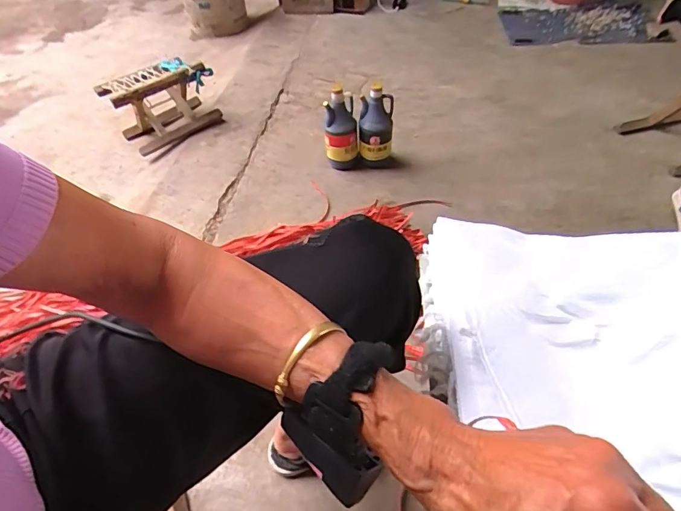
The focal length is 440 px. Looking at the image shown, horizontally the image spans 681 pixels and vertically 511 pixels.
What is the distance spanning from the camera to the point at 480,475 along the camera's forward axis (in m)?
0.204

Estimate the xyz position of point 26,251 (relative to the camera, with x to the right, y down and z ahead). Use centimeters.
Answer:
(-15.4, -0.2, 21.5)

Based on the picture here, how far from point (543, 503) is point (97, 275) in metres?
0.255

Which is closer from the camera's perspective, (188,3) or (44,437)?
(44,437)

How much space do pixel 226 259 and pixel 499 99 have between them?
1.079 meters

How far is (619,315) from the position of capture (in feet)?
1.432

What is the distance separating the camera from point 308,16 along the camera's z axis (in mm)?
1838

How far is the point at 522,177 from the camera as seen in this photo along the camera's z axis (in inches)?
38.84

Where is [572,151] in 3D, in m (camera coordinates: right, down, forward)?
(0.527, -0.235, 0.995)

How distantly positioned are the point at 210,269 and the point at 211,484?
49.7 centimetres

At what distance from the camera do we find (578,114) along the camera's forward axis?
3.415ft

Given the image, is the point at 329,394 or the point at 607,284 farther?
the point at 607,284

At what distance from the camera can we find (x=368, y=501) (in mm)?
601

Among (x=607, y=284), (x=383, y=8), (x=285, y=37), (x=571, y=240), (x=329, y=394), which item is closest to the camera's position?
(x=329, y=394)

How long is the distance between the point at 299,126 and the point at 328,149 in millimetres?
254

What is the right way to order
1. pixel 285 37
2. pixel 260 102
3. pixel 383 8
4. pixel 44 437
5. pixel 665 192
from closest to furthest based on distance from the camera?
pixel 44 437 < pixel 665 192 < pixel 260 102 < pixel 285 37 < pixel 383 8

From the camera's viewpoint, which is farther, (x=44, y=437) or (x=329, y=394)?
(x=44, y=437)

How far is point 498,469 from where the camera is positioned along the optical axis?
0.205 metres

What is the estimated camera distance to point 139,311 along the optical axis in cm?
28.2

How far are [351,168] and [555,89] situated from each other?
1.740 ft

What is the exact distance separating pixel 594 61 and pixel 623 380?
39.85 inches

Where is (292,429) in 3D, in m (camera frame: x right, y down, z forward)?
(-0.032, 0.114, 0.288)

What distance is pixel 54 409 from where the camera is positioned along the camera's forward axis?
1.010ft
